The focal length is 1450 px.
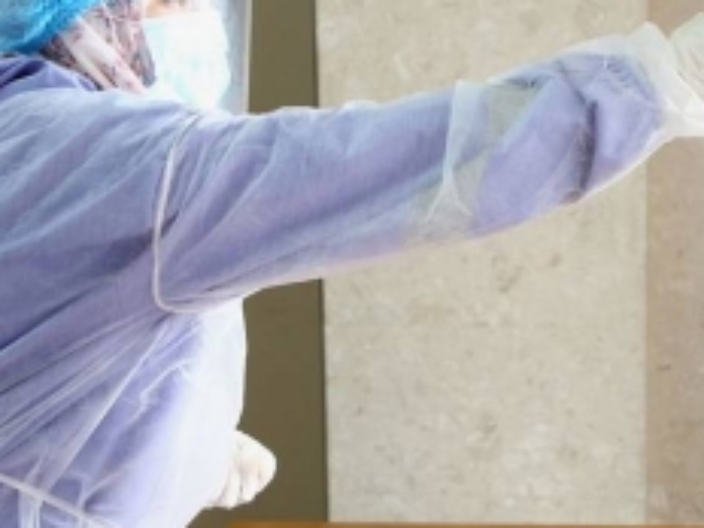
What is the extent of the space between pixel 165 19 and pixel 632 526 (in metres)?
1.19

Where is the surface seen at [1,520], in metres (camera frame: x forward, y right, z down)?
(1.28, -0.29, 0.22)

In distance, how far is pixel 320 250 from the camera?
109cm

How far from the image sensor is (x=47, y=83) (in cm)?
132

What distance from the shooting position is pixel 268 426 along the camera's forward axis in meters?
3.09

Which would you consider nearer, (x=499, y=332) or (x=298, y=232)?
(x=298, y=232)

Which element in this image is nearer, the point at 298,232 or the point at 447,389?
the point at 298,232

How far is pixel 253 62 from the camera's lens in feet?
9.60

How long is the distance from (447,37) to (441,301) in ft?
1.42

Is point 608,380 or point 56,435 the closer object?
point 56,435

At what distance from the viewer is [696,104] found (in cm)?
105

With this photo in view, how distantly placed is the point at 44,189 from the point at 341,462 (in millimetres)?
1372

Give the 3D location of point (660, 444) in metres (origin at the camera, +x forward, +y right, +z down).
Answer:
(2.54, 0.54, 0.32)

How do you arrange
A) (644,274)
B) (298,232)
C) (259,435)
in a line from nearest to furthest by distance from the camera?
(298,232), (644,274), (259,435)

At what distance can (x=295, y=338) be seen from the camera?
3.03 metres

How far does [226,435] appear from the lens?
1.44m

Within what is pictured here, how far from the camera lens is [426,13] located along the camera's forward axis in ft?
7.56

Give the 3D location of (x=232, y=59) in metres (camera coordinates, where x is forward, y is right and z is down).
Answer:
(1.55, -0.12, -0.22)

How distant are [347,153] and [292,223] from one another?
0.07 m

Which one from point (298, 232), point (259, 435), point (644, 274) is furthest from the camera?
point (259, 435)

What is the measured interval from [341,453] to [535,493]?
0.33 meters

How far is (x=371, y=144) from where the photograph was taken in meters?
1.07

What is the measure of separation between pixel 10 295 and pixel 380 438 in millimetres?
1320
